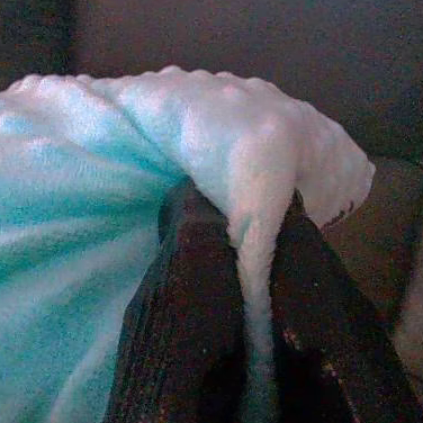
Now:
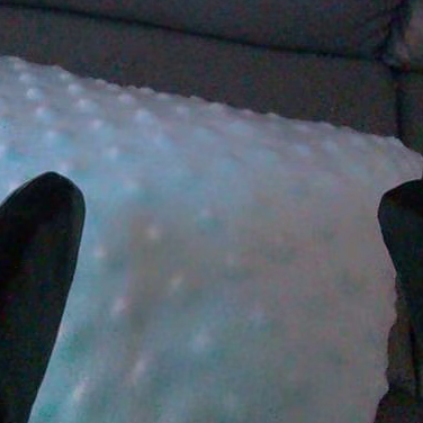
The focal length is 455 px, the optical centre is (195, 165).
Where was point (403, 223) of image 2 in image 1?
on the gripper
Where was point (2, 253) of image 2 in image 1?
on the gripper
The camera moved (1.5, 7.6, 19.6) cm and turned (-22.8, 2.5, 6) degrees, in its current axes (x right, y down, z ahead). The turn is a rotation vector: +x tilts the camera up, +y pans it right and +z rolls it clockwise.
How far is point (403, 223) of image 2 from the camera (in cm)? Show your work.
Match in image 1: it moves with the camera, so can't triangulate
Estimated depth ≈ 8.9 cm
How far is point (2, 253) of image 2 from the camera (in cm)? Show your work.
Match in image 1: it moves with the camera, so can't triangulate
Estimated depth ≈ 6.8 cm
